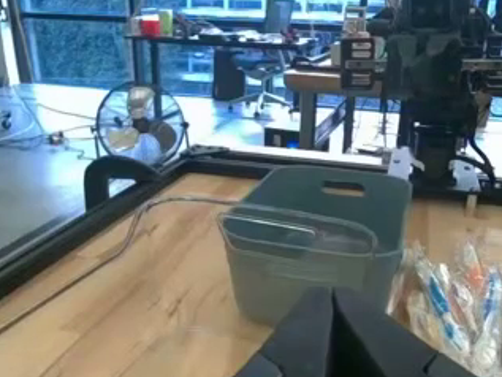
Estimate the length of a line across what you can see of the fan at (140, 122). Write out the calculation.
True size ≈ 62.8 cm
Edge pixels: (99, 111), (185, 134)
Size in the image = sqrt((185 - 99)^2 + (134 - 111)^2) = 89 px
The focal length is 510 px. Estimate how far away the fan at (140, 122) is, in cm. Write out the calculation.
Depth = focal length * true size / size in the image = 510 * 62.8 / 89 = 359.9 cm
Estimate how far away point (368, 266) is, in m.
0.362
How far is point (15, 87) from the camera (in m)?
4.909
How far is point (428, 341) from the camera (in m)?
0.381
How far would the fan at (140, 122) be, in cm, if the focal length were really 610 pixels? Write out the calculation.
Depth = focal length * true size / size in the image = 610 * 62.8 / 89 = 430.4 cm
